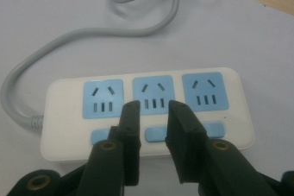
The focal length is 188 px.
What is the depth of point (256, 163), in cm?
16.2
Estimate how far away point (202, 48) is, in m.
0.205
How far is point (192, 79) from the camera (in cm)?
15.8
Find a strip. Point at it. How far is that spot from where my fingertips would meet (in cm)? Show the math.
Where the fingertips would meet: at (152, 114), depth ~ 11.2 cm
Strip: at (231, 125), depth ~ 14.3 cm
Forward = object depth - fingertip depth = 14.3 - 11.2 = 3.1 cm
Right of the fingertips ~ 6.3 cm
Down from the fingertips ~ 1.0 cm
Total distance = sqrt(forward**2 + right**2 + down**2) = sqrt(3.1**2 + 6.3**2 + 1.0**2) = 7.1 cm
